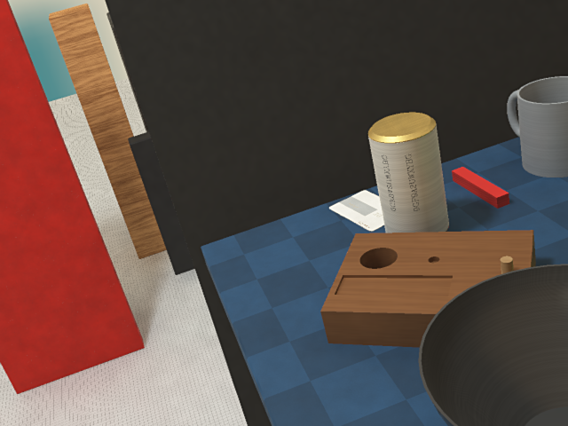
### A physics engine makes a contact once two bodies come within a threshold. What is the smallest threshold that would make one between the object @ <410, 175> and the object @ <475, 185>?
Approximately 54 millimetres

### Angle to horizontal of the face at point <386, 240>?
Approximately 0°

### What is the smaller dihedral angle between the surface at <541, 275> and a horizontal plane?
Approximately 75°

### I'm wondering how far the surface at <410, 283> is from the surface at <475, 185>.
Approximately 216 millimetres

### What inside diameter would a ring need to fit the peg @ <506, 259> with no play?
Approximately 10 millimetres

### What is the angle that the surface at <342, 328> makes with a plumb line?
Approximately 0°

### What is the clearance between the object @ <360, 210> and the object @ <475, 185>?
Approximately 74 millimetres

